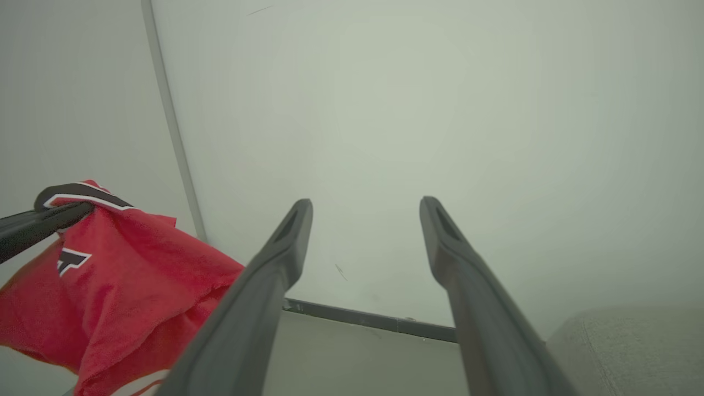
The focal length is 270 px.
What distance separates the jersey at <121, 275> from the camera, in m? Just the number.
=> 0.194
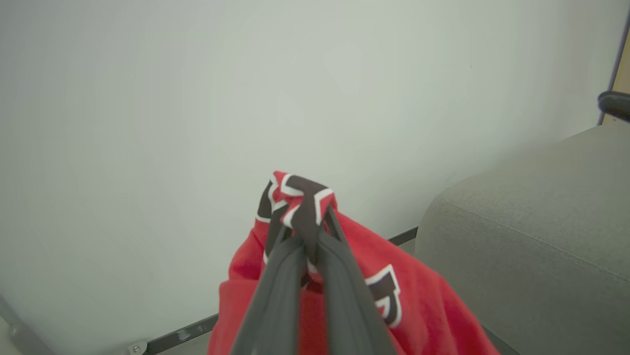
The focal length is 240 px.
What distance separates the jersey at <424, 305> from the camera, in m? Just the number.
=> 0.100
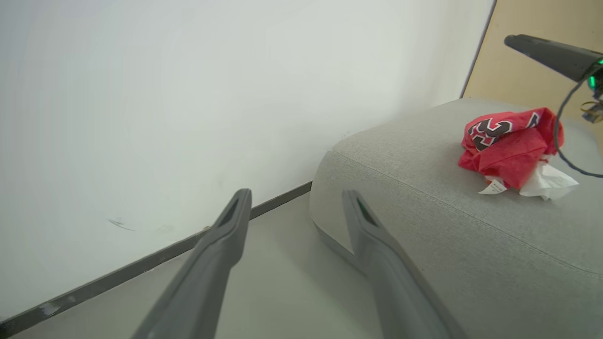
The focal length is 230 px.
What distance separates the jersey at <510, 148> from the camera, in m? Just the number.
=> 0.351
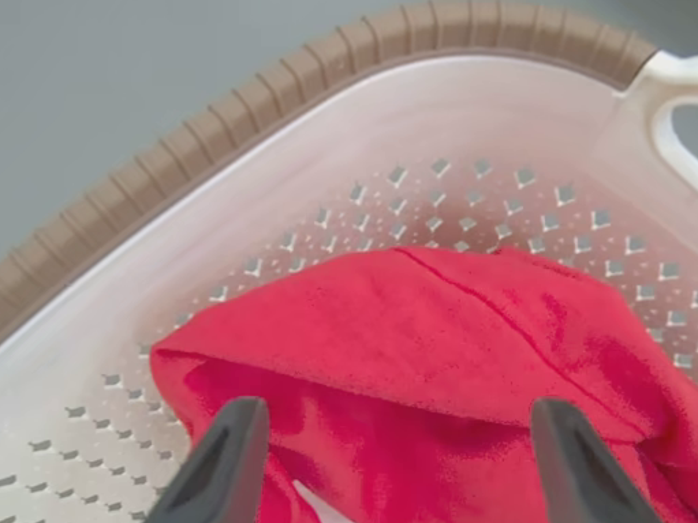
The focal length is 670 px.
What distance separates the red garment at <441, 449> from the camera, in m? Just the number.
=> 0.173
